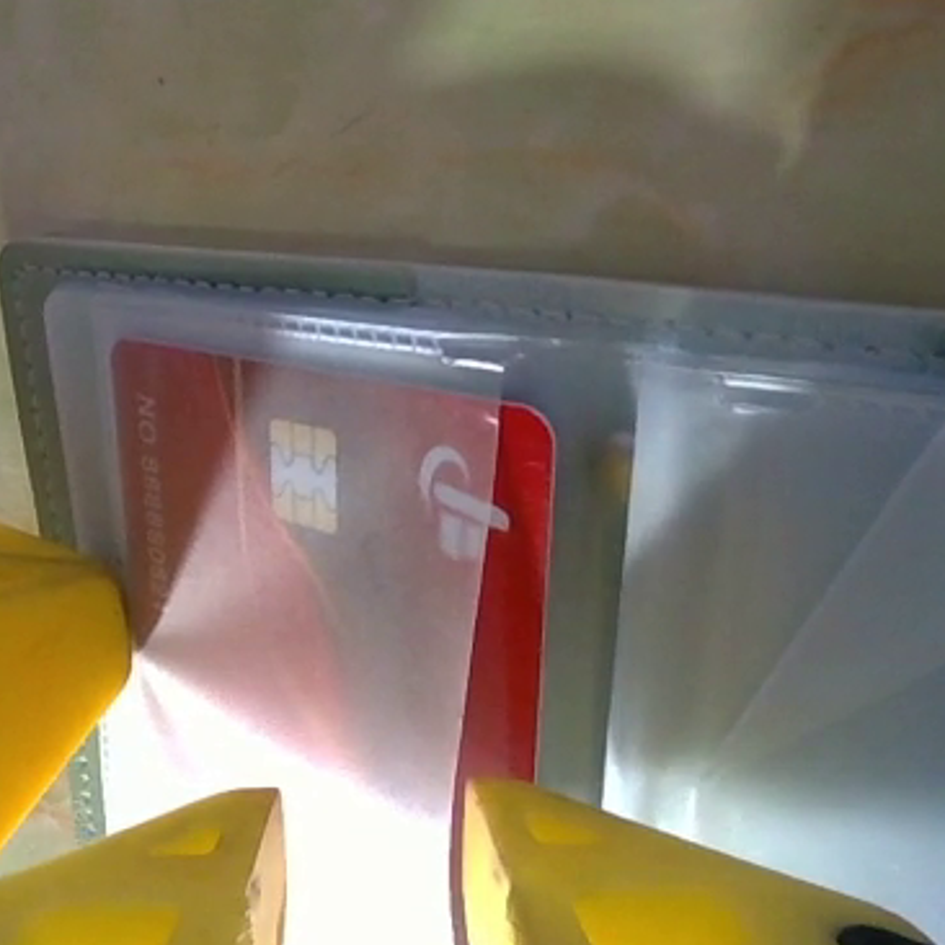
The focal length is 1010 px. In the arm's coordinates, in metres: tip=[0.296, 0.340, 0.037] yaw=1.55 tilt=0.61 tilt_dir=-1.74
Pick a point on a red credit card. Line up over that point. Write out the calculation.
Red credit card: at (311, 540)
Spot straight below the gripper: (455, 747)
Offset right in the image: about -0.017 m
Offset up in the image: about 0.020 m
Image right, in the arm's axes = (cos(yaw), sin(yaw)) = (cos(1.55), sin(1.55)) = (0.021, 1.000)
Image up, in the arm's axes = (-sin(yaw), cos(yaw)) = (-1.000, 0.021)
Move = offset right * image right + offset up * image up = -0.017 * (0.021, 1.000) + 0.020 * (-1.000, 0.021) = (-0.020, -0.017) m
Goal = tip + move = (0.296, 0.340) + (-0.020, -0.017) = (0.276, 0.323) m
Distance to move = sqrt((-0.020)^2 + (-0.017)^2) = 0.026 m
Lined up before the move (within 0.02 m)? 0.026 >= 0.02, so no
